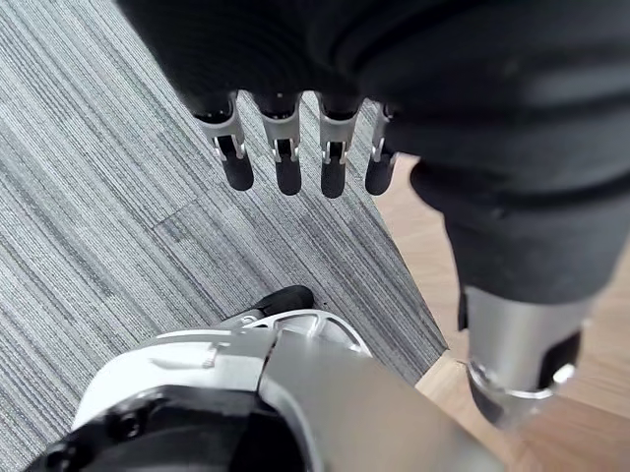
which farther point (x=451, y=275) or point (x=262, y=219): point (x=262, y=219)
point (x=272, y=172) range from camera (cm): 62.1
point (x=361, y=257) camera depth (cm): 65.1
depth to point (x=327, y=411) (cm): 7.9
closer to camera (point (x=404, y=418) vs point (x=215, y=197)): point (x=404, y=418)
